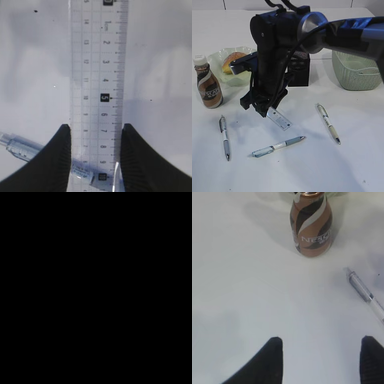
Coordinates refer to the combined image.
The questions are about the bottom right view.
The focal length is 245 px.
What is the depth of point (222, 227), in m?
0.406
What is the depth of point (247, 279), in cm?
37.9
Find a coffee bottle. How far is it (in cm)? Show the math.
Pixel: (310, 220)
Edges: (289, 217), (332, 217)
Size in the image = 332 − 289 = 43 px
Physical size ≈ 5.4 cm
Distance = focal length × physical size / size in the image = 245 × 5.4 / 43 = 30.8 cm
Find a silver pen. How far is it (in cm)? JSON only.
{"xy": [377, 308], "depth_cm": 35.6}
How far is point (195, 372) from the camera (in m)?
0.340
